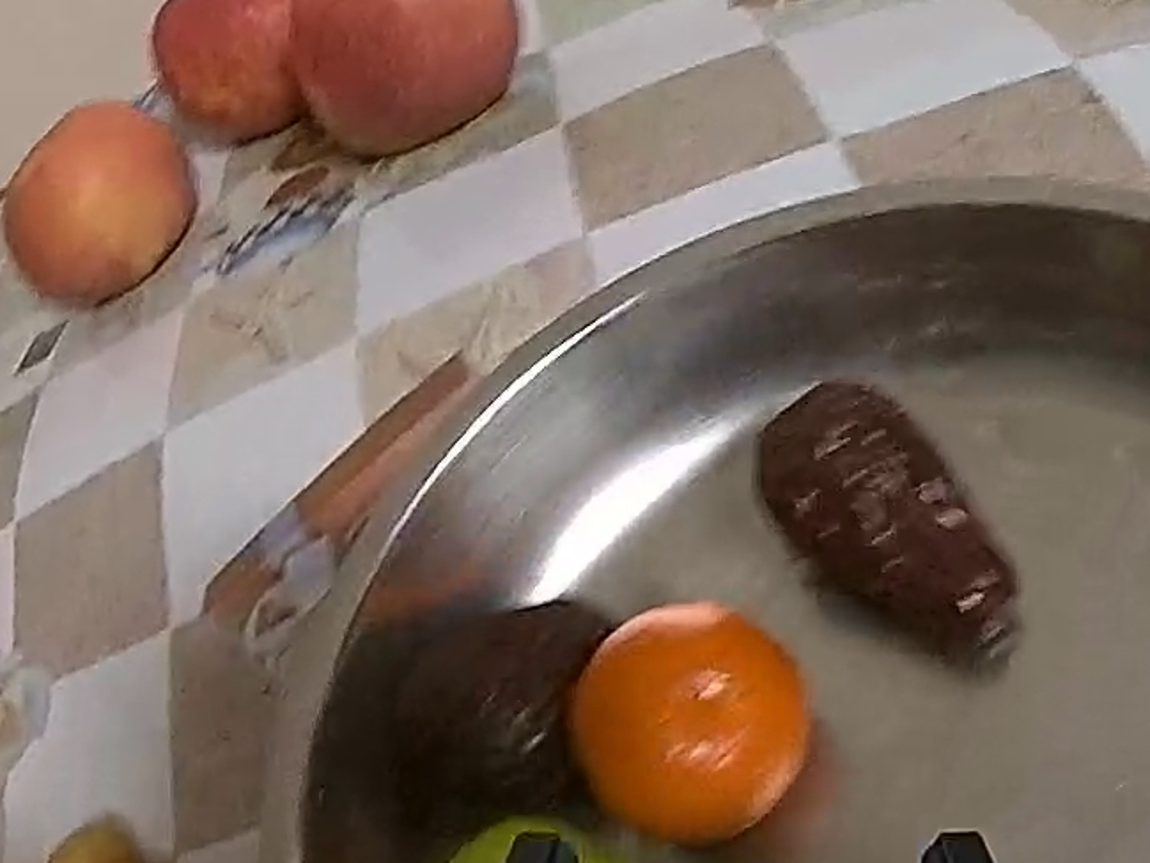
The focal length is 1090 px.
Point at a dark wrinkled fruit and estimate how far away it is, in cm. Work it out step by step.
Pixel: (856, 482)
Edge pixels: (790, 406), (995, 653)
Span in pixels = sqrt((995 - 790)^2 + (653 - 406)^2) = 321 px
Physical span ≈ 5.7 cm
Distance from the camera = focal length * physical span / span in pixels = 1090 * 5.7 / 321 = 19.4 cm
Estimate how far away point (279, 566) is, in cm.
24.9
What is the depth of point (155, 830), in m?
0.227
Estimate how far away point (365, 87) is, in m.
0.287
